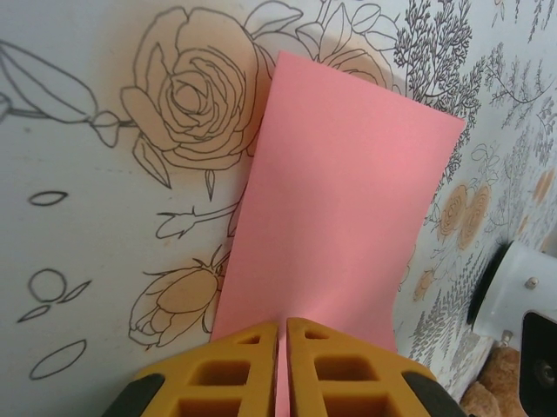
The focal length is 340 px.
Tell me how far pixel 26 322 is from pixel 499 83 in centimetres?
18.5

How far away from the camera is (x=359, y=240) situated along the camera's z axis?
0.099 m

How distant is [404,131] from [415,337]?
5.76 inches

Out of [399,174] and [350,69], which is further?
[399,174]

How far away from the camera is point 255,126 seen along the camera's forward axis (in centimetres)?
6.6

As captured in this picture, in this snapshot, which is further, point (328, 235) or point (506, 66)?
point (506, 66)

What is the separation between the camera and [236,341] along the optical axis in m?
0.078

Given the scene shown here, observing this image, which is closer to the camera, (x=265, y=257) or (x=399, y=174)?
(x=265, y=257)

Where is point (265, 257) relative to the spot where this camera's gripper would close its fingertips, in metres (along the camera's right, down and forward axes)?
(-0.004, -0.024, -0.017)

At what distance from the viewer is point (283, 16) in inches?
2.46

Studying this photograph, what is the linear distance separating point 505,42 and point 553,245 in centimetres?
59.6

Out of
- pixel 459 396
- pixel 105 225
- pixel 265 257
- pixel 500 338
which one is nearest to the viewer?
pixel 105 225

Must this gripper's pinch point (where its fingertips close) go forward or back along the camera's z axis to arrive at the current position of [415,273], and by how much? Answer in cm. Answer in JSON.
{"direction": "forward", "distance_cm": 6.4}

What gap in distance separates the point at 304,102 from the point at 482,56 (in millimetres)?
103

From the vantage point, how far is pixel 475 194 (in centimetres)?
18.2

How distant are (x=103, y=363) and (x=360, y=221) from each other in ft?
0.229

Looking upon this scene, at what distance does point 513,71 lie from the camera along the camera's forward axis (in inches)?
6.29

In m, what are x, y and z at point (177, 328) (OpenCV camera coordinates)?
(-0.020, 0.025, 0.070)

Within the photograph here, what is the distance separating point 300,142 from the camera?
0.071m

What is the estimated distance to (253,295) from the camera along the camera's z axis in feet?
0.259

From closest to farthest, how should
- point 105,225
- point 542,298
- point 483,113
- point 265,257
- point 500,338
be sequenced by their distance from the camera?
1. point 105,225
2. point 265,257
3. point 483,113
4. point 542,298
5. point 500,338

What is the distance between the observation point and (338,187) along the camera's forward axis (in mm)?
84

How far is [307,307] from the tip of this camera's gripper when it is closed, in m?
0.011

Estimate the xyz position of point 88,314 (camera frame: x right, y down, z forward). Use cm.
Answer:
(-3.1, 1.7, 5.6)

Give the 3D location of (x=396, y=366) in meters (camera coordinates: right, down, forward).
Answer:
(0.023, 0.030, 0.065)

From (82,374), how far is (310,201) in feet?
0.181

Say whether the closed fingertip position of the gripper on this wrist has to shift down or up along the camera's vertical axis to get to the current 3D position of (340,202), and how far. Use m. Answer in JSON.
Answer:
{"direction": "up", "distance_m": 0.036}
